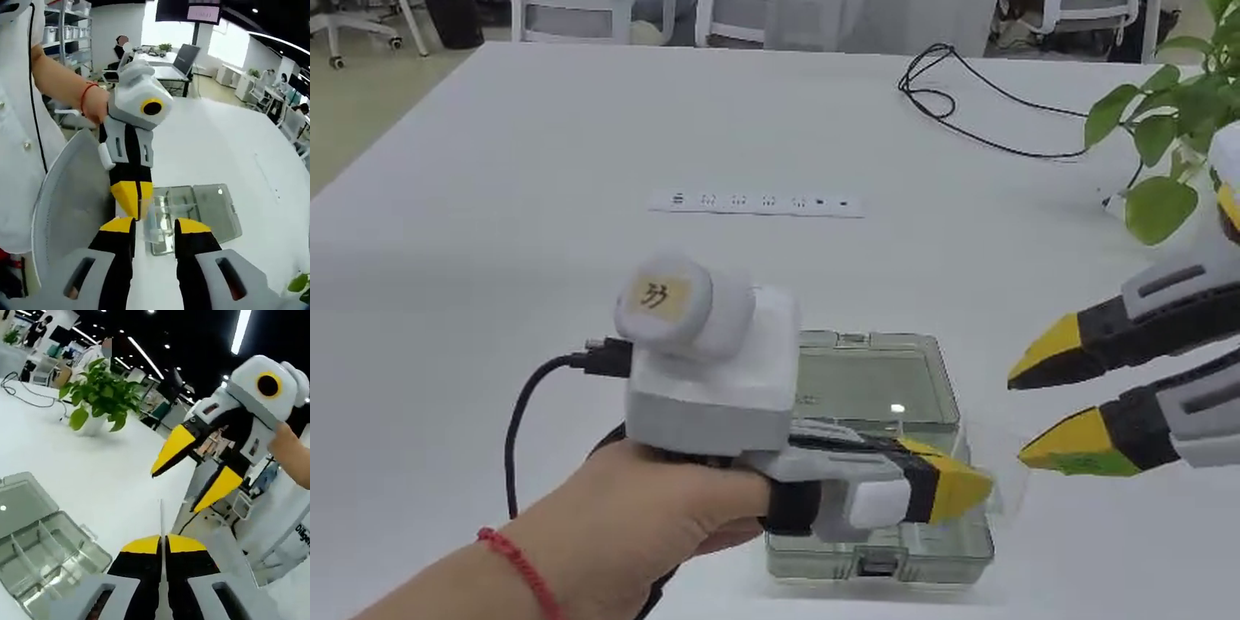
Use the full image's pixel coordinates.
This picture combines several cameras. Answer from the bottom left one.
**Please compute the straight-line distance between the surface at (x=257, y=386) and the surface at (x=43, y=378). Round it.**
303 cm

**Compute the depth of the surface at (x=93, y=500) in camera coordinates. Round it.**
35 cm

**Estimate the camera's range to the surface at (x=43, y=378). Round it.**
191 cm

